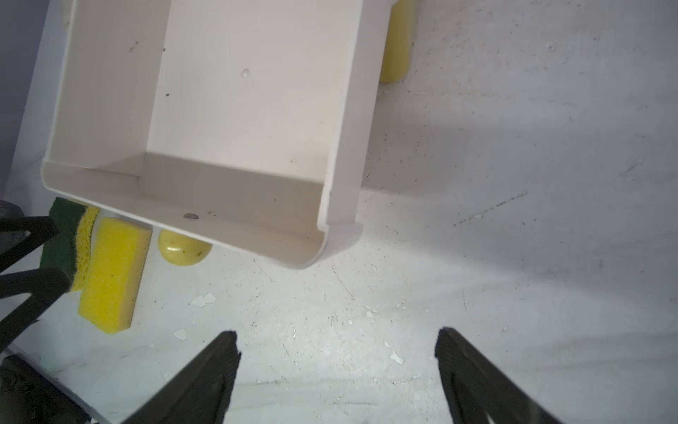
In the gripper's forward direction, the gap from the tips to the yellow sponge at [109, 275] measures 15 centimetres.
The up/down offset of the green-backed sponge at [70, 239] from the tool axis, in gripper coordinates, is 9 centimetres down.
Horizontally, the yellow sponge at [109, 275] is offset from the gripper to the left.
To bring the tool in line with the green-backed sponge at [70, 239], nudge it left.
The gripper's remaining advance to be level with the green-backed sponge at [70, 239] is 20 centimetres.
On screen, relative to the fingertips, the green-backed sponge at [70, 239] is higher.
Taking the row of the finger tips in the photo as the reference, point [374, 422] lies below it.
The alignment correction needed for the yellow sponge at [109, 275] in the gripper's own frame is 27 centimetres left and 11 centimetres down.
